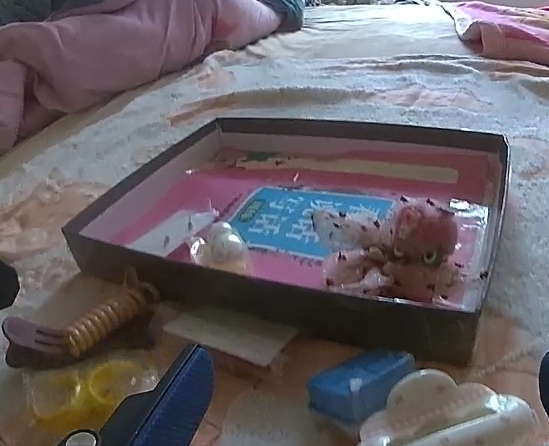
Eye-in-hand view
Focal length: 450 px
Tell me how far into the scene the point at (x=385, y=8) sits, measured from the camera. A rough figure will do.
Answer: Roughly 151 cm
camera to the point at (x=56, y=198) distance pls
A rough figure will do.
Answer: Roughly 49 cm
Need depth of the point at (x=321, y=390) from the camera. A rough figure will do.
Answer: Roughly 18 cm
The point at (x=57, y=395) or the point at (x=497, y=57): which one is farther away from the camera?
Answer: The point at (x=497, y=57)
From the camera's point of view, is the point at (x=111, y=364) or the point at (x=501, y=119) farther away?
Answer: The point at (x=501, y=119)
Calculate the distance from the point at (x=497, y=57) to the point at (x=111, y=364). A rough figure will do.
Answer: Roughly 73 cm
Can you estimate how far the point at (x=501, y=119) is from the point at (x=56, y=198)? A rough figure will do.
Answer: Roughly 54 cm
